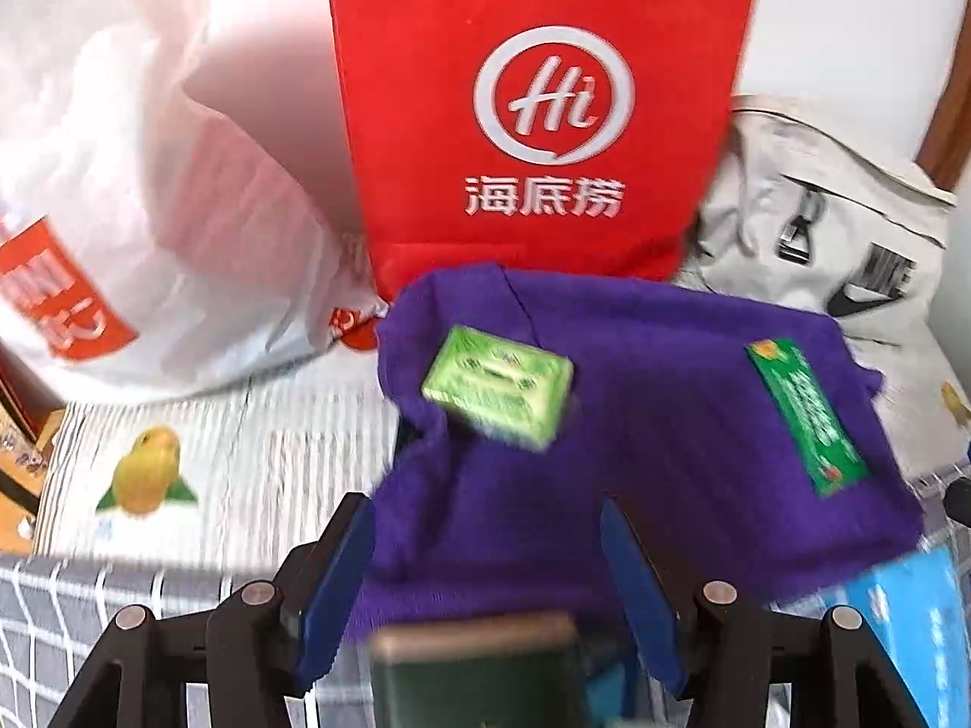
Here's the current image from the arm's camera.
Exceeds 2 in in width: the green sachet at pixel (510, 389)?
yes

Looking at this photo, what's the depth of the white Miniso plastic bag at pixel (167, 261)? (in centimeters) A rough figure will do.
16 cm

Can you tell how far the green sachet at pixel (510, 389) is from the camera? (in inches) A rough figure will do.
10 in

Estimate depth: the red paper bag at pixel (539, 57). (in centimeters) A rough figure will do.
19 cm

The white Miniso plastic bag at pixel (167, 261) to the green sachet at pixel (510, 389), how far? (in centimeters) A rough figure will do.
19 cm

